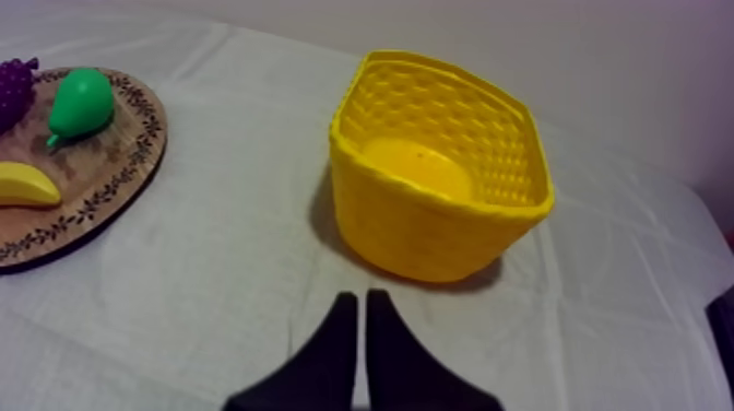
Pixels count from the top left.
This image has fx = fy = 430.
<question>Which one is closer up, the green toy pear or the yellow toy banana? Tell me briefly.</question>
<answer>The yellow toy banana sits closer.</answer>
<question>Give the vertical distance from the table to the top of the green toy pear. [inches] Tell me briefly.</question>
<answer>Its top is 2.1 in up.</answer>
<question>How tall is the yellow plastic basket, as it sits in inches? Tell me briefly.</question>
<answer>It stands 4.0 in high.</answer>
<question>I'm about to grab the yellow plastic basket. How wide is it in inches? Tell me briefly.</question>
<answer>Best guess: 6.4 in.</answer>
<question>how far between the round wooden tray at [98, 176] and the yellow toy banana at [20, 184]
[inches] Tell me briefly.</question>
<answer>They're about 3.1 in apart.</answer>
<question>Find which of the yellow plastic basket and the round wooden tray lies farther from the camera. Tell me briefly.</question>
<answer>The yellow plastic basket is the more distant one.</answer>
